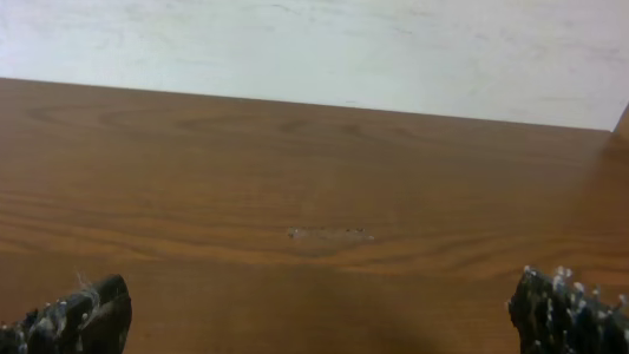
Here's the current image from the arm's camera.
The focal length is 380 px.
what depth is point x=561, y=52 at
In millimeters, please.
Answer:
583 millimeters.
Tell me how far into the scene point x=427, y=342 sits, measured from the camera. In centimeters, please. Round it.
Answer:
27 centimeters.
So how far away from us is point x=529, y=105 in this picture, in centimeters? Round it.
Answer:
63 centimeters.
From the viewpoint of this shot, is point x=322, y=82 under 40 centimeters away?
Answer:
No.
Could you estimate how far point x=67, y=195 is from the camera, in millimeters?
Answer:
369 millimeters.
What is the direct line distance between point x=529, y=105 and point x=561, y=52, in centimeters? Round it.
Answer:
9 centimeters.
